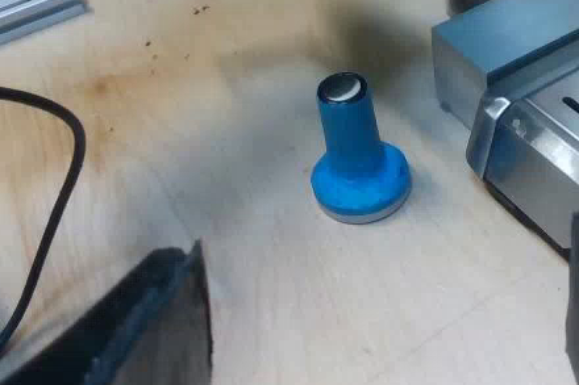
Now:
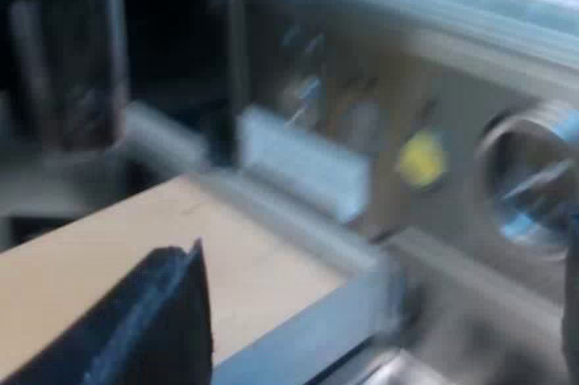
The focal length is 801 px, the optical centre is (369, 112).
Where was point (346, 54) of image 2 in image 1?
out of view
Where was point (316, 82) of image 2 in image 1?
out of view
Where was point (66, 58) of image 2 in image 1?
out of view
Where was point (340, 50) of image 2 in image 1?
out of view
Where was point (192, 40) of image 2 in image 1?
out of view
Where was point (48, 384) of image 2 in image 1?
on the gripper
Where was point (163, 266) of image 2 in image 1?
on the gripper
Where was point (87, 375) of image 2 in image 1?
on the gripper
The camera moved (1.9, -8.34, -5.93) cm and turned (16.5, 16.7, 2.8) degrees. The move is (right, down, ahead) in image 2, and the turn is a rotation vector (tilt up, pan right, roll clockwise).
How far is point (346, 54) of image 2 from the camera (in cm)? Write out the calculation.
In image 1: out of view, so can't triangulate
Depth ~ 28.6 cm
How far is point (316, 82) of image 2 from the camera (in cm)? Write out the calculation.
In image 1: out of view, so can't triangulate
Depth ~ 30.2 cm
